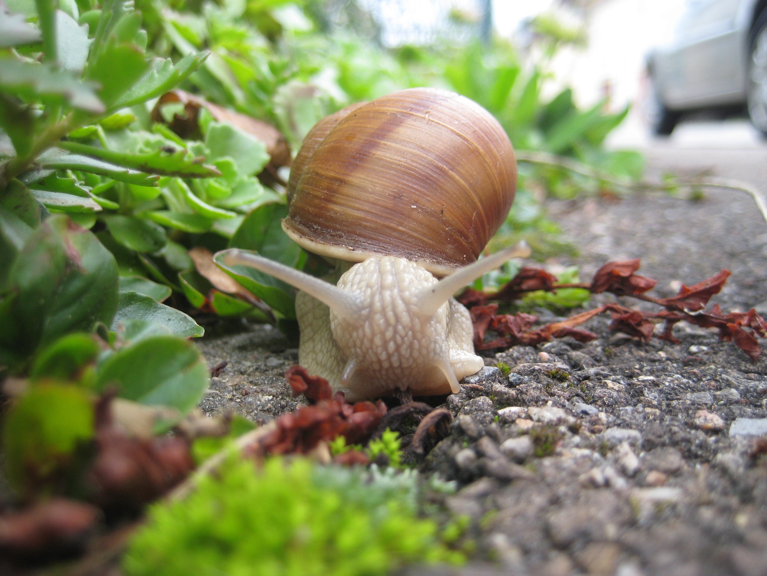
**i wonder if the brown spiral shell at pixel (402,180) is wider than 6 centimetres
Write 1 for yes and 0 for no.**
0

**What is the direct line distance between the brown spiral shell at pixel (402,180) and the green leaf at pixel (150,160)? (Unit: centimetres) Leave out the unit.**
4.2

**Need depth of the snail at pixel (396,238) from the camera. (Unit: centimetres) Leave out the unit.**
11.8

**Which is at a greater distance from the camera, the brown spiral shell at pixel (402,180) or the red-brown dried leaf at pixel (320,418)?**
brown spiral shell

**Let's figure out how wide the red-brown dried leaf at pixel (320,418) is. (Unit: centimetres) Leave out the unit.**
1.0

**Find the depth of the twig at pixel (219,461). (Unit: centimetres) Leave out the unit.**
7.9

